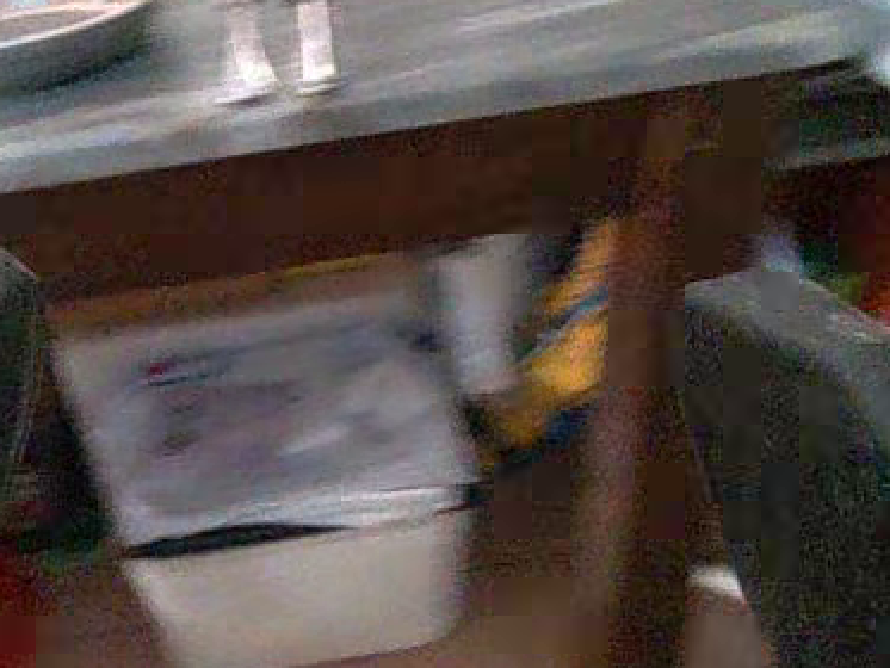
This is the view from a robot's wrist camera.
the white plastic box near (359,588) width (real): 317 mm
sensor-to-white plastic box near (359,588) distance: 914 mm
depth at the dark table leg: 458 mm
